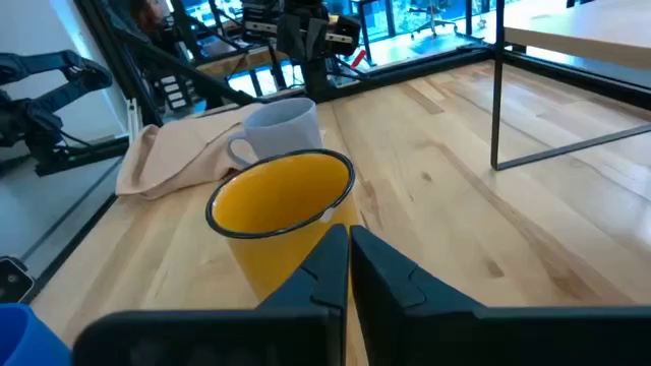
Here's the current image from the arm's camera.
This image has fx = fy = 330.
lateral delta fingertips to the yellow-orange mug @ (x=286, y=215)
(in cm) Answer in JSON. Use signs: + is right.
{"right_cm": -4.4}
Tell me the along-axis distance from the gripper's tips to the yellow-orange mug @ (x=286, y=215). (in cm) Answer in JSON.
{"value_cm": 17.7}
